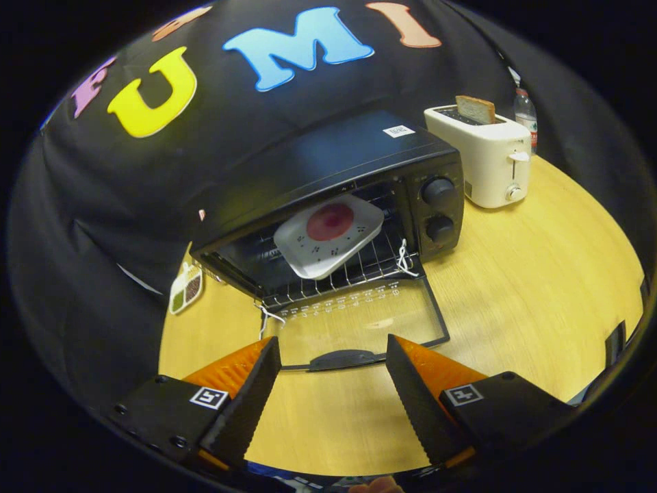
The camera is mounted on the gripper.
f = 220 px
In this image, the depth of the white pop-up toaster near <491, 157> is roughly 22.0 cm.
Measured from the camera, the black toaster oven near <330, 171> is 20.6 cm away.
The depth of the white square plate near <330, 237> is 33.0 cm.
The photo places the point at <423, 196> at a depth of 20.3 cm.
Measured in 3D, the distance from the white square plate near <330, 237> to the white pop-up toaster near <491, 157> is 28.1 cm.
